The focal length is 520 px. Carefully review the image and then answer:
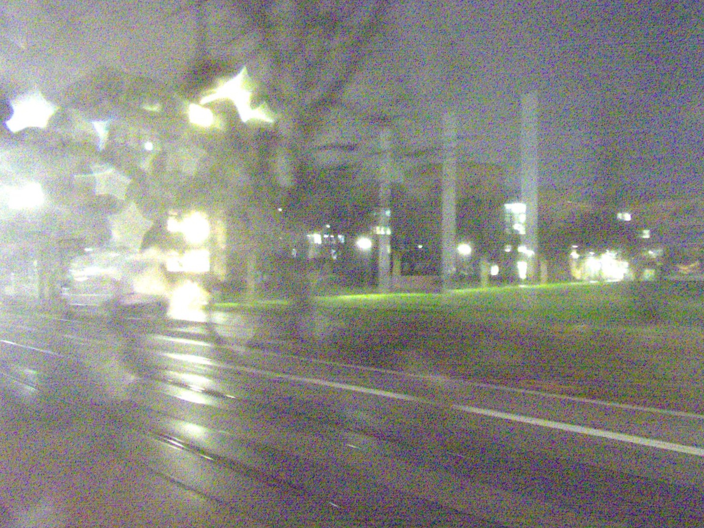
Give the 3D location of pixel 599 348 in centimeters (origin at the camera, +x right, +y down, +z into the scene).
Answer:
(379, 125, 798)

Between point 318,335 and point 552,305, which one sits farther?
point 552,305

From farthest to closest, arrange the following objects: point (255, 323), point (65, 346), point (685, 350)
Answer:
point (255, 323), point (65, 346), point (685, 350)

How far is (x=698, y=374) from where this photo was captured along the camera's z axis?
22.6ft

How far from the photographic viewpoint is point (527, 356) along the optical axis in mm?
8352

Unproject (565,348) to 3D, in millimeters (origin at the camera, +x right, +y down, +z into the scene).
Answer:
(3426, 1321, 8335)

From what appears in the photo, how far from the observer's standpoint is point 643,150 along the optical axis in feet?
90.8

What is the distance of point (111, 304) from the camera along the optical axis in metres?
17.5

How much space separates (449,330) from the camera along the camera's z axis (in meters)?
9.62

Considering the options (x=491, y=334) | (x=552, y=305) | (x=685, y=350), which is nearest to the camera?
(x=685, y=350)

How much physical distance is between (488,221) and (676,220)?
96.7 feet

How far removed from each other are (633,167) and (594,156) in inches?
95.2

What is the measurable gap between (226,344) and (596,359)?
8625 mm

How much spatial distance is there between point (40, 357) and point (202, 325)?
693 centimetres

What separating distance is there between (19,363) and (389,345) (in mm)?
6840

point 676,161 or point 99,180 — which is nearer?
point 676,161

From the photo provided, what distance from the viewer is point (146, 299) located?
59.1ft

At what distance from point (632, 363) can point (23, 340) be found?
13686mm

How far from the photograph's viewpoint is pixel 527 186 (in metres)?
19.2

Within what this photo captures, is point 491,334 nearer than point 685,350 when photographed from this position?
No

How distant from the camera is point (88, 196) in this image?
52535 millimetres

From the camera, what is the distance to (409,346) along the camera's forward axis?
32.3 ft

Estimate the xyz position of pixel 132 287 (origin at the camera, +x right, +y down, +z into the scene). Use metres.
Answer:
(-7.50, 0.79, 17.64)
